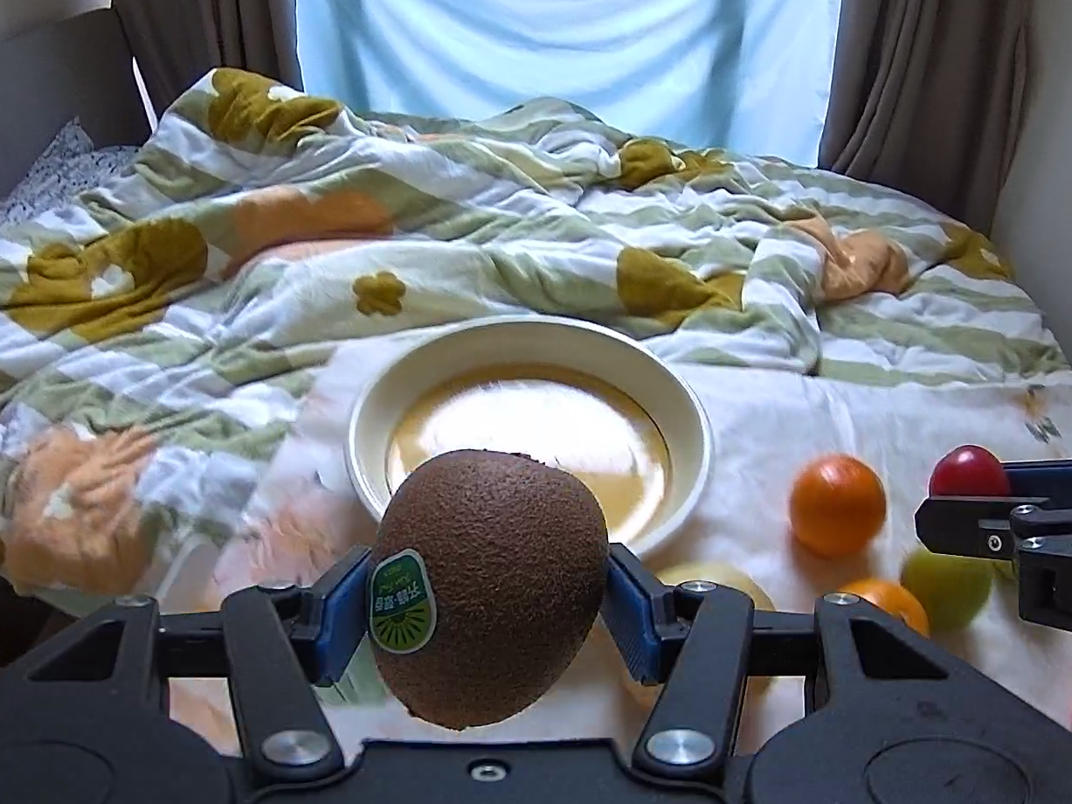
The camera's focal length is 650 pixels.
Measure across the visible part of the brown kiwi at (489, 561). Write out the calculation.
Actual span ~ 5.4 cm
Edges: (489, 451), (489, 723)
Span in the image = 723 - 451 = 272 px
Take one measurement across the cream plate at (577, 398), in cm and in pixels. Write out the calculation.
Actual span ~ 19.1 cm
Edges: (355, 402), (709, 454)
Span in the image = sqrt((709 - 355)**2 + (454 - 402)**2) = 358 px
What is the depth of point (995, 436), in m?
0.365
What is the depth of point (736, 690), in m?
0.071
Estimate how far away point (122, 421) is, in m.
0.663
